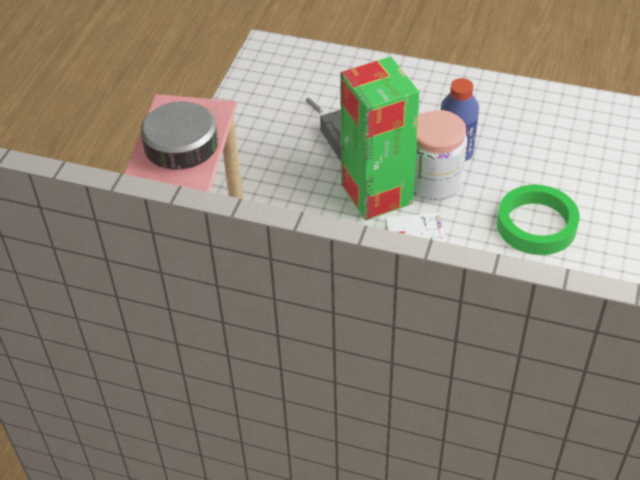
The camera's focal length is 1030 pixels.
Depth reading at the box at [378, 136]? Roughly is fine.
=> That's 1.2 m.
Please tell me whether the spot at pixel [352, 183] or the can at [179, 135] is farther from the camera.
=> I think the spot at pixel [352, 183].
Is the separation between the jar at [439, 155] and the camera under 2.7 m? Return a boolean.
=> True
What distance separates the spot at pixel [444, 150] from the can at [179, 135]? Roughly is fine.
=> About 0.3 m apart.
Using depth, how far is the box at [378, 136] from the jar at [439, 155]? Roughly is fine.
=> That's roughly 0.1 m.
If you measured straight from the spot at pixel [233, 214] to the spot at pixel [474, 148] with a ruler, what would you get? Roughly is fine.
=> Straight line: 0.7 m.
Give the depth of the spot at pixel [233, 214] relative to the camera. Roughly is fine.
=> I'd say 0.7 m.
